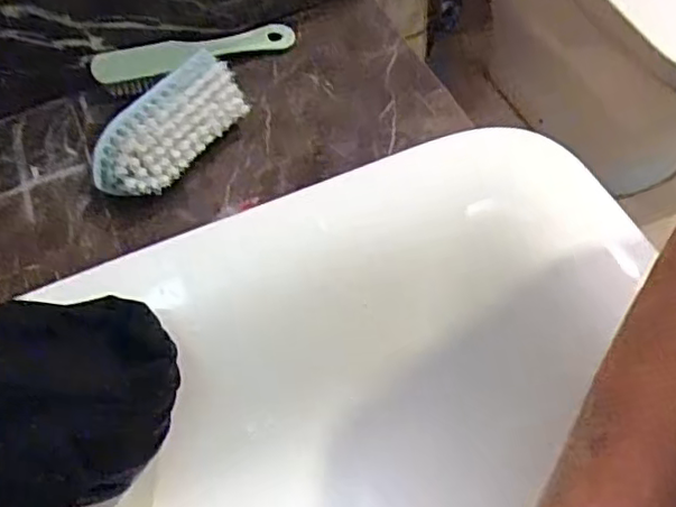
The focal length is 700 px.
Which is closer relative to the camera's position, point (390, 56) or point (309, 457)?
point (309, 457)

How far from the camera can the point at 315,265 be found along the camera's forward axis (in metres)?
0.37

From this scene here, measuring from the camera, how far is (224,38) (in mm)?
585

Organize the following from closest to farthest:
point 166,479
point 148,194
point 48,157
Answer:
1. point 166,479
2. point 148,194
3. point 48,157

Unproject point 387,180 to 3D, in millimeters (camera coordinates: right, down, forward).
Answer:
(27, -41, 386)

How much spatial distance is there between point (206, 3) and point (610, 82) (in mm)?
1020

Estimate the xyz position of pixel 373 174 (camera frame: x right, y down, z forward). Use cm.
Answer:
(2.0, -4.4, 38.6)

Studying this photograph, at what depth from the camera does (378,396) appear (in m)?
0.38

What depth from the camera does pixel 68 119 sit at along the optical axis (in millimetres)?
566

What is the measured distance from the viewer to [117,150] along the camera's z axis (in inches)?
18.63

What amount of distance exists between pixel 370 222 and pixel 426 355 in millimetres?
77

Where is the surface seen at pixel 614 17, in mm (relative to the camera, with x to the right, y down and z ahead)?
(498, -425, 1254)

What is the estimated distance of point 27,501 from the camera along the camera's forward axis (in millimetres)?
275

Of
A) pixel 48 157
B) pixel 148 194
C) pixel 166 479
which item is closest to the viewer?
pixel 166 479

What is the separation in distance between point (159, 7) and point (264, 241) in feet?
0.93

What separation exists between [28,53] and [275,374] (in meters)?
0.35

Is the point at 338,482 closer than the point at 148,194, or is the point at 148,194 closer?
the point at 338,482

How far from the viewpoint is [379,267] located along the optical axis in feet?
1.22

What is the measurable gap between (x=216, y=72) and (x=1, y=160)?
7.31 inches

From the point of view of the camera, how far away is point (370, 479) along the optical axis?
37.7 centimetres

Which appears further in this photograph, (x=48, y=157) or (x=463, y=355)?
(x=48, y=157)

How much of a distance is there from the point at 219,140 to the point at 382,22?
0.19 meters

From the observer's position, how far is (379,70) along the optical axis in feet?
1.85
